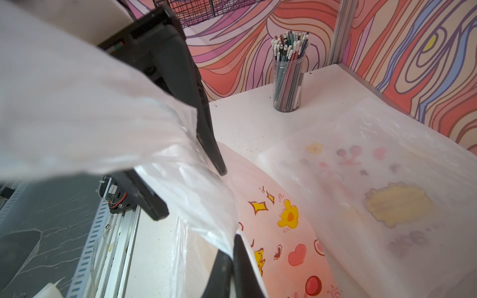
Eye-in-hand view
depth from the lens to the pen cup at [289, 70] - 43.1 cm
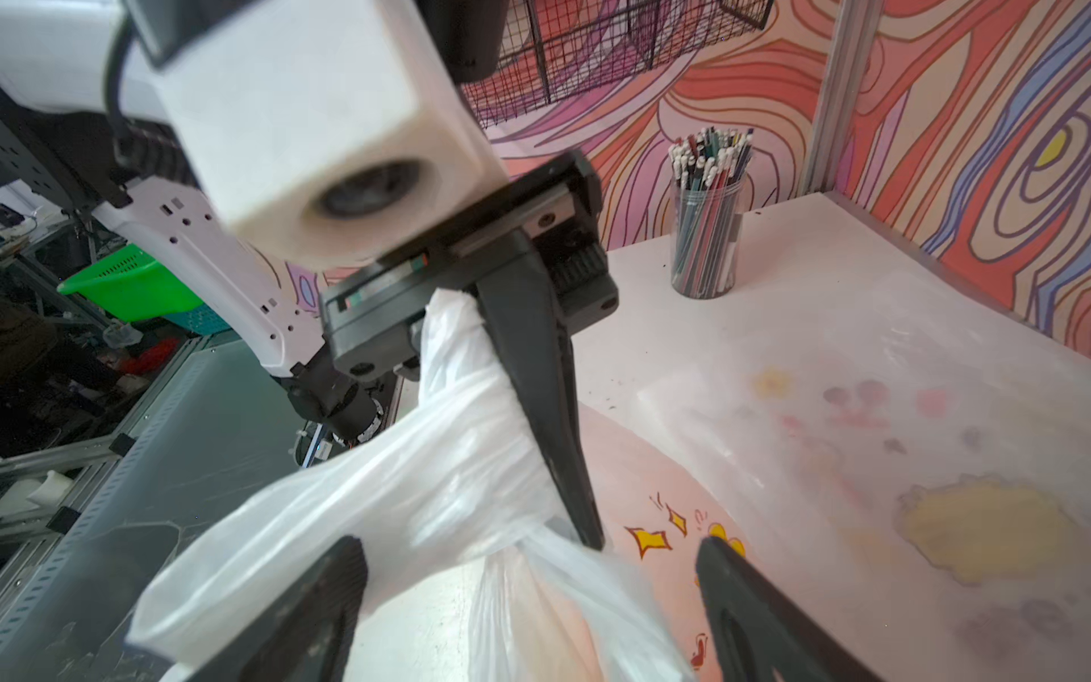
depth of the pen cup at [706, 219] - 46.0 cm
